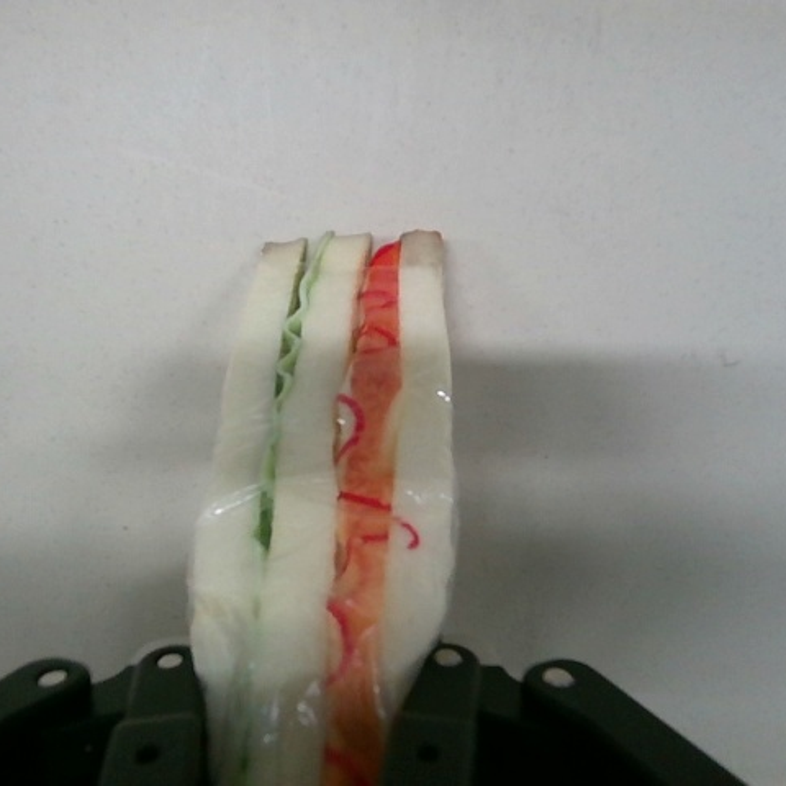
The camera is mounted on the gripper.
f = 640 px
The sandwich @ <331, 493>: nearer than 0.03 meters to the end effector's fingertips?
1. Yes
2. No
2.
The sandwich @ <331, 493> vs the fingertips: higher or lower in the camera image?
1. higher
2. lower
1.
